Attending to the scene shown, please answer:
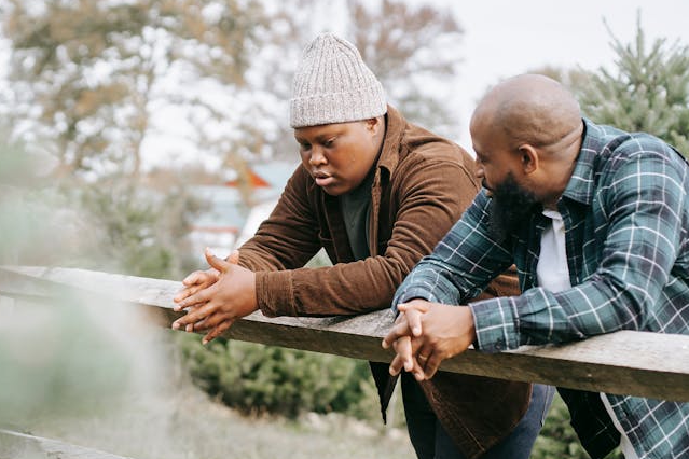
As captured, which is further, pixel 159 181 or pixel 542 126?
pixel 159 181

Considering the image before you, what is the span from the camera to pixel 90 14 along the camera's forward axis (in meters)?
24.9

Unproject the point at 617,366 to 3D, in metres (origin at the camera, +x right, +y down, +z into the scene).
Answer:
(0.54, 0.27, 2.11)

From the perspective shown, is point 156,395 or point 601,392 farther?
point 601,392

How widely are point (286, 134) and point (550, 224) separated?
3767cm

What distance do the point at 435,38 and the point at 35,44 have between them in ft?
80.0

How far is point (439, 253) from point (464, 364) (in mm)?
397

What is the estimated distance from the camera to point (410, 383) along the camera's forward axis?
3.20 m

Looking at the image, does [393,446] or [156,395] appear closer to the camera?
[156,395]

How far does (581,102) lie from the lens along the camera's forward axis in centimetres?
613

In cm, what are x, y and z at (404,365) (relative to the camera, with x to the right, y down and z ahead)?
(13, 30, 231)

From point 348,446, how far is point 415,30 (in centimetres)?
3776

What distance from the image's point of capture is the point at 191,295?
2756 mm

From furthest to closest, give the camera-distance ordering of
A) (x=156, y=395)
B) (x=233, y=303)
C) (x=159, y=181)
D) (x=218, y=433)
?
(x=159, y=181) → (x=218, y=433) → (x=233, y=303) → (x=156, y=395)

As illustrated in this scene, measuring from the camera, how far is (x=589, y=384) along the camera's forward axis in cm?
222

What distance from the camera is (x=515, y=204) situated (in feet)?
8.53

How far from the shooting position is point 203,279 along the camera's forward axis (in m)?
2.78

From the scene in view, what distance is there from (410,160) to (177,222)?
56.4 feet

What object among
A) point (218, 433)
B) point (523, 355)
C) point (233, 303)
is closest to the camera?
point (523, 355)

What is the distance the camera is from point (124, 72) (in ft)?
83.3

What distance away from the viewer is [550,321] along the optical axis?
87.0 inches

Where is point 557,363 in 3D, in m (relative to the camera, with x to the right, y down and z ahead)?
(0.45, 0.28, 2.24)

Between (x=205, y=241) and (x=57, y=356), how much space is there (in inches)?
1135
